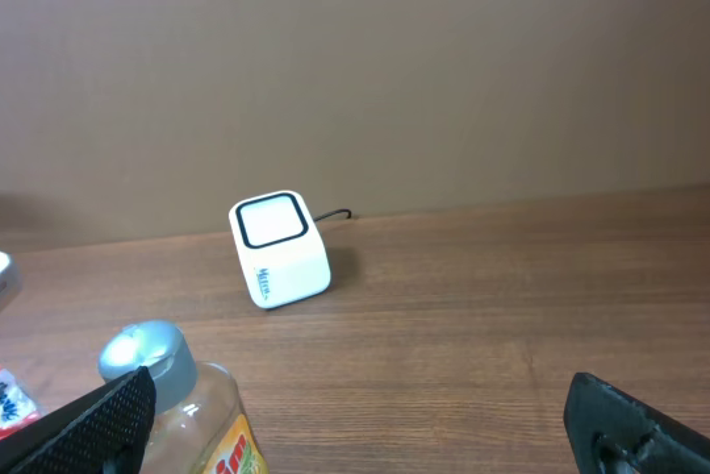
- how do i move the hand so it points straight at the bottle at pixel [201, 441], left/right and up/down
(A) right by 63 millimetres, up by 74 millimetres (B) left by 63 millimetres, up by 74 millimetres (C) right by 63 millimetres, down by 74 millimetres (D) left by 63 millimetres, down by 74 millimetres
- D
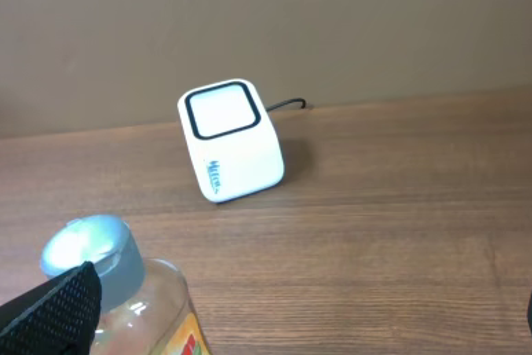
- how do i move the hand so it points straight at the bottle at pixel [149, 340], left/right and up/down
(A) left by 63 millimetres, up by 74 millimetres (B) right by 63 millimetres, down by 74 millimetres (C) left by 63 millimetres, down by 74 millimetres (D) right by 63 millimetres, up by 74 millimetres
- C
